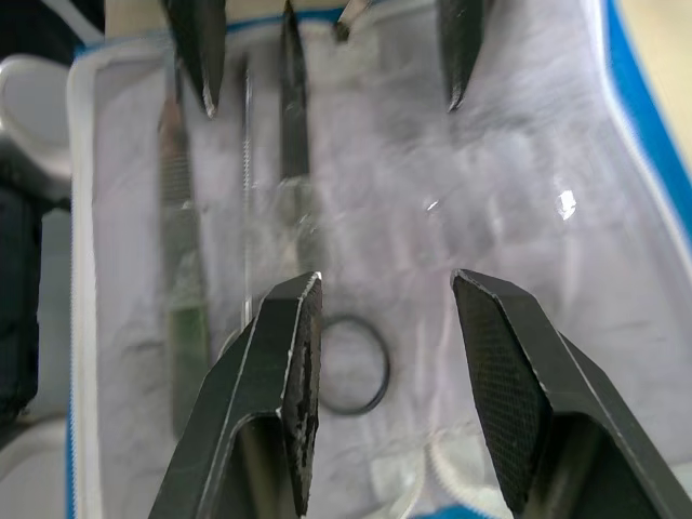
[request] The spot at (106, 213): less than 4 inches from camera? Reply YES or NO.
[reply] NO
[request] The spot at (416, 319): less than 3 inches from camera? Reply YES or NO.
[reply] NO
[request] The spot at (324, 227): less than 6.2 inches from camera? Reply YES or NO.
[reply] YES
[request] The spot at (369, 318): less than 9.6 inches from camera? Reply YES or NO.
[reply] YES
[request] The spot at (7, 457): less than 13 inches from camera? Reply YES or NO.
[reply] YES
